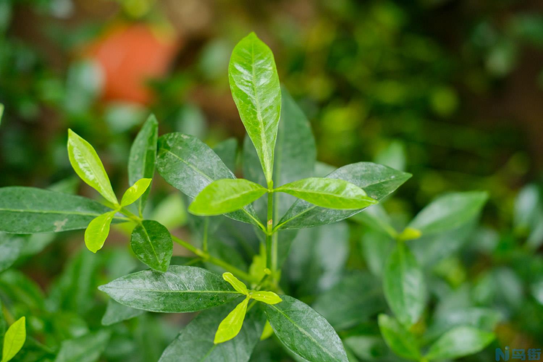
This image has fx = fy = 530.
**Question:** Can you tell if pixel [143, 289] is closer to the camera than the green stem seen at [215, 260]? Write 1 for yes and 0 for no.
**Answer:** 1

**Question:** Can you tell if the green leaf seen at [256, 95] is closer to the camera than pixel [282, 165]? Write 1 for yes and 0 for no.
**Answer:** 1

**Question:** Can you tell if pixel [517, 304] is closer to the camera than pixel [302, 137]? Write 1 for yes and 0 for no.
**Answer:** 0

**Question:** The green leaf seen at [256, 95] is how far from the green stem seen at [215, 260] (cm)? No need to be exact. Say it as you would aloud.
**Answer:** Eight centimetres.

**Question:** Distance between pixel [517, 304] and pixel [282, 165] please
Give it in cm. No need to be exact. Say it as you would aloud.
**Answer:** Twenty-one centimetres.

